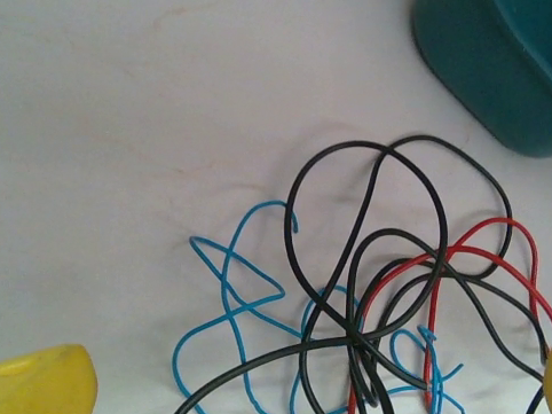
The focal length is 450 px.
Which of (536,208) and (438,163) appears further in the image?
(536,208)

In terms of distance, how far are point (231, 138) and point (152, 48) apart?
1.97 inches

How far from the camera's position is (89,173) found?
0.177 metres

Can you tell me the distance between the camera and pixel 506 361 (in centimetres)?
25.3

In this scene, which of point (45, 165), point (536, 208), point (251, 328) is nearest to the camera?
point (45, 165)

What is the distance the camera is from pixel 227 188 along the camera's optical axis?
0.654 ft

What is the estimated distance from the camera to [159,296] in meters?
0.180

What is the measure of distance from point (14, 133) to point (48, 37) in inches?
1.61

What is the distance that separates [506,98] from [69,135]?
0.219 m

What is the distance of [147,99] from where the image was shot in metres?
0.191

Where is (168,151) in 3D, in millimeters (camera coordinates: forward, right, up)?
(191, -44, 23)

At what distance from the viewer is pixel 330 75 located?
23.3 centimetres

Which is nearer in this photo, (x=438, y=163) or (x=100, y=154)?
(x=100, y=154)

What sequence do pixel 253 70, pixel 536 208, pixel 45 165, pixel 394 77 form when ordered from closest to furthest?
pixel 45 165 < pixel 253 70 < pixel 394 77 < pixel 536 208

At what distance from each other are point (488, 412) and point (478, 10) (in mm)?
213

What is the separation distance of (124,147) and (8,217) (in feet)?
0.155

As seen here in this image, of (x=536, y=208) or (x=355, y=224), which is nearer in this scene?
(x=355, y=224)

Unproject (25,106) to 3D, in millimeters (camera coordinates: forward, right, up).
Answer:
(171, -92, 37)

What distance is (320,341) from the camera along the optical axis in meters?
0.175

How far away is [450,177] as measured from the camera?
0.259 metres

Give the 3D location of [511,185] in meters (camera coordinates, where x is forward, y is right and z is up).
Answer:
(0.281, 0.153, 0.014)

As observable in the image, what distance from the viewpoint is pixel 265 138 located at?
211 mm

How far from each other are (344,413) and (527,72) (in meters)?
0.189
